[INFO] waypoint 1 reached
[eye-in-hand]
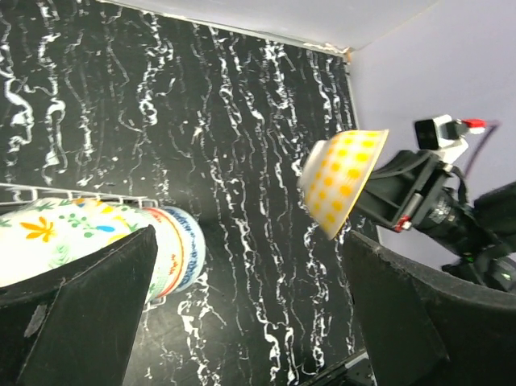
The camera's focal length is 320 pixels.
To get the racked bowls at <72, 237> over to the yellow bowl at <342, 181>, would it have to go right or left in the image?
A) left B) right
B
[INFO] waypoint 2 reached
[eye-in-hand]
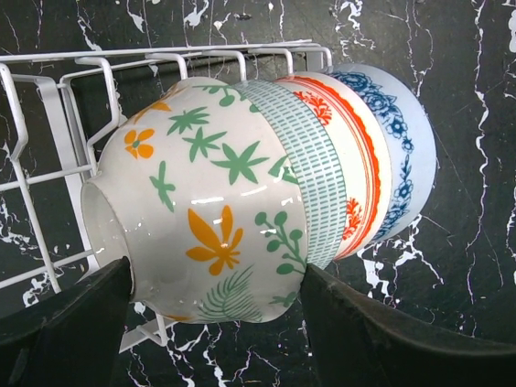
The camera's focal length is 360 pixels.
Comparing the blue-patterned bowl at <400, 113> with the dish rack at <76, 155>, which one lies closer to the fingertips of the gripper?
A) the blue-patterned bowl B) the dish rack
A
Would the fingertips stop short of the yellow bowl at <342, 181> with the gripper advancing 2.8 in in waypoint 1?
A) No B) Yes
B
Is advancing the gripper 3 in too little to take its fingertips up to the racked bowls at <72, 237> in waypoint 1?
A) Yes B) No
B
